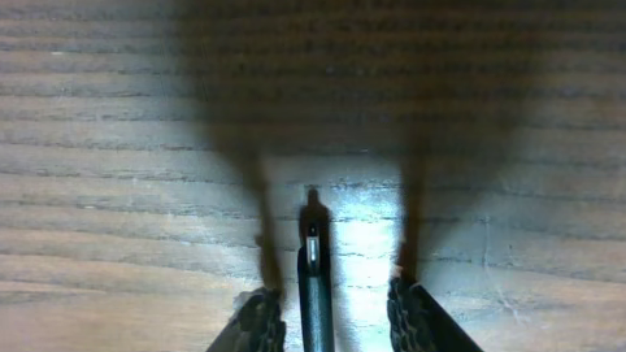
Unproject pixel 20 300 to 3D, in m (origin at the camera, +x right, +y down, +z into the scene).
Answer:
(-0.078, 0.033, 0.114)

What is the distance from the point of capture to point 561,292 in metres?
0.090

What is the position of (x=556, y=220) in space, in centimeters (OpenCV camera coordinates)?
(4.6, 0.8, 7.9)

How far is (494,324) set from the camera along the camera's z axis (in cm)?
9.9

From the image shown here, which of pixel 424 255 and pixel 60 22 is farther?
pixel 424 255

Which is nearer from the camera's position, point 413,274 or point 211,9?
point 211,9

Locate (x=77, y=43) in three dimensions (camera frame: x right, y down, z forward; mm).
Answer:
(-38, -22, 69)

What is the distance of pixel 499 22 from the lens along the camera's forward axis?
2.35 inches

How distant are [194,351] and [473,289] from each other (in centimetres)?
7.8

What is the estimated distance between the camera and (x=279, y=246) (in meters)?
0.091

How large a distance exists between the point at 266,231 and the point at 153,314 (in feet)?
0.150

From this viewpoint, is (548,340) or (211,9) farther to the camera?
(548,340)

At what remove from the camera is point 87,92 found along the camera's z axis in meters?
0.074

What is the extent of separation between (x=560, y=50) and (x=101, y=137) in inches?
3.12

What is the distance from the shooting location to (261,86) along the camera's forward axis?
7.0 centimetres

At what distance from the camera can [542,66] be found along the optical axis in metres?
0.063

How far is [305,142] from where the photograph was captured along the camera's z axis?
0.075m

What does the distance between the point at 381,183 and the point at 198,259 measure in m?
0.046

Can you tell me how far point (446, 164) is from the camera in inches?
2.95

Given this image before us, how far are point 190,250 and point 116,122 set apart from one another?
0.033 meters

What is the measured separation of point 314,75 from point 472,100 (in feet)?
0.085
